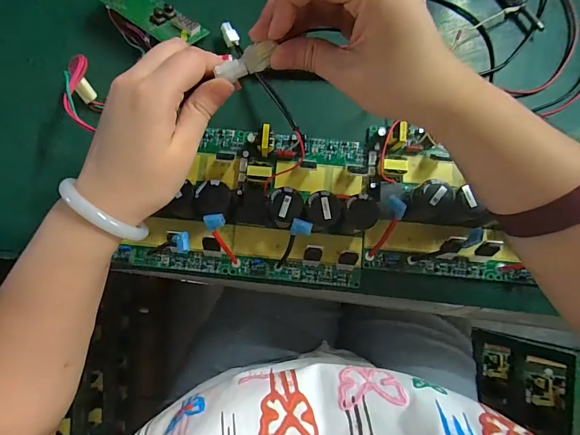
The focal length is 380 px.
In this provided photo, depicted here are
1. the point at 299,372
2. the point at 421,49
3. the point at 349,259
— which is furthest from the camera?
the point at 349,259

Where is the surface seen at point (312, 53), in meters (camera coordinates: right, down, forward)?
(0.013, -0.102, 0.235)

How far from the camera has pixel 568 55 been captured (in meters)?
0.39

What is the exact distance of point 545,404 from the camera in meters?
0.69

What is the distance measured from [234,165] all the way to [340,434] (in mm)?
236

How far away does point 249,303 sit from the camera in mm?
516

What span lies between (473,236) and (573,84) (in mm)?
209

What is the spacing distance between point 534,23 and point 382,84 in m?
0.28

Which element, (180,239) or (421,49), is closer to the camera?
(421,49)

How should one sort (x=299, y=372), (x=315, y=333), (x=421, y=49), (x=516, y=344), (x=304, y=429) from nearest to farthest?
(x=421, y=49), (x=304, y=429), (x=299, y=372), (x=315, y=333), (x=516, y=344)

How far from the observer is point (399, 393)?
0.26 m

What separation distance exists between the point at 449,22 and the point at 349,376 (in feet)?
1.19

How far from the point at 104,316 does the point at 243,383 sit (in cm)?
59.3

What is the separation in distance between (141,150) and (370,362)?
1.383 ft

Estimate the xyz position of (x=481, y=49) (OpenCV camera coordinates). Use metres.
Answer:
(0.192, -0.171, 0.391)

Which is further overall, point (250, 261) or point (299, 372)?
point (250, 261)

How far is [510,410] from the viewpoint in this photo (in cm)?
75.3

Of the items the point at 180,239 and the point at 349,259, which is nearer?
the point at 180,239

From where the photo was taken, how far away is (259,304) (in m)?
0.51

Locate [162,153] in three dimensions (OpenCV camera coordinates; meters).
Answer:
(-0.078, -0.039, 0.225)

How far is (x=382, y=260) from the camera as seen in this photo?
0.36 metres

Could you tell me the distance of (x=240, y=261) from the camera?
357 millimetres

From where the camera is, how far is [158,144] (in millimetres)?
221
